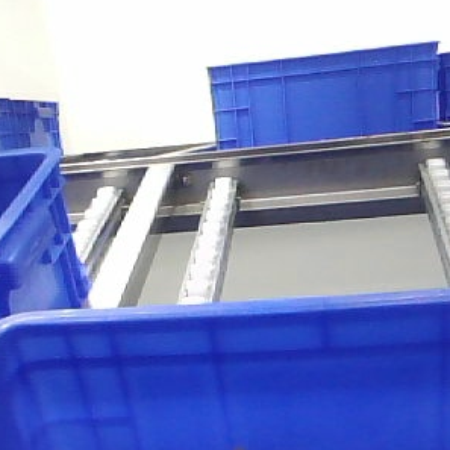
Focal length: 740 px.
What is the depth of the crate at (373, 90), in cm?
130.3
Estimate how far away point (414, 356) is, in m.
0.445
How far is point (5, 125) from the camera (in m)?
1.660
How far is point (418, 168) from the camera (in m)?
1.020
